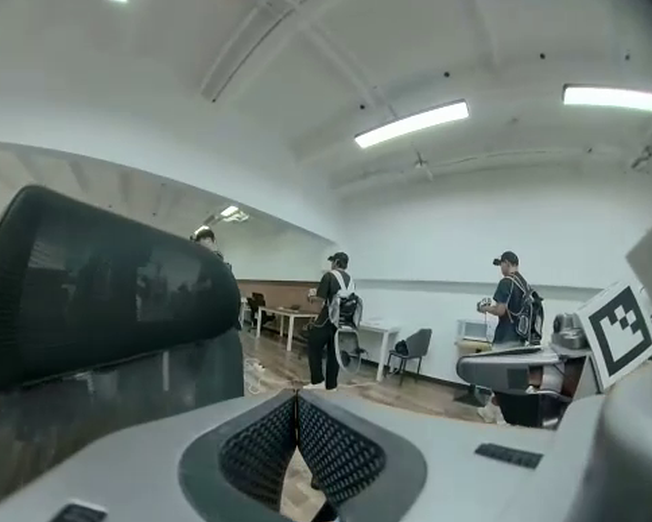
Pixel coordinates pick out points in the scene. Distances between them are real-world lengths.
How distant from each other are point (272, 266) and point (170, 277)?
522.0 centimetres

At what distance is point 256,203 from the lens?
8.790 feet

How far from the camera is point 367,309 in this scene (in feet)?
11.631

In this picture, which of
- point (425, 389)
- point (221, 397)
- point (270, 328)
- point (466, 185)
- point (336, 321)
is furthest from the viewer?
point (270, 328)

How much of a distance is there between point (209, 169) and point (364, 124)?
7.000 ft

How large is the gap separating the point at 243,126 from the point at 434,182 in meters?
3.026

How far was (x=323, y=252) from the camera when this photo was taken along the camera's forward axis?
4.269m

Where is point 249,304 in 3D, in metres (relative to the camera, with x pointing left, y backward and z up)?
(1.862, -4.664, -1.042)

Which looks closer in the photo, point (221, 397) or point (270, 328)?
point (221, 397)

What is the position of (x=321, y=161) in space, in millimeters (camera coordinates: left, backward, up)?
(56, -3451, 1752)

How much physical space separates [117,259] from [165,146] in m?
2.568

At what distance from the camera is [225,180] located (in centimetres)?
233.7

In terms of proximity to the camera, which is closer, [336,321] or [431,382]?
[336,321]

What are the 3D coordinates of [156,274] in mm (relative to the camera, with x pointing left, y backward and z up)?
(226, -219, -12)

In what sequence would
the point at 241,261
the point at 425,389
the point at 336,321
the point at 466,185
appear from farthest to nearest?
the point at 241,261
the point at 466,185
the point at 425,389
the point at 336,321

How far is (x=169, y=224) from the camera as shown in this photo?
5.127m

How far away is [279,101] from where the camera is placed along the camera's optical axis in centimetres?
237.0

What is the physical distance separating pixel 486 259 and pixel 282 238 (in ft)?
14.347

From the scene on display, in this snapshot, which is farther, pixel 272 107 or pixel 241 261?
pixel 241 261

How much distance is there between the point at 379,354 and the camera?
3.258m

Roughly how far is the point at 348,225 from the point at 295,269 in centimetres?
162.5

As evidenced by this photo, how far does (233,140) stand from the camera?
2416 mm

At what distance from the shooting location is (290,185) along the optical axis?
316.1cm
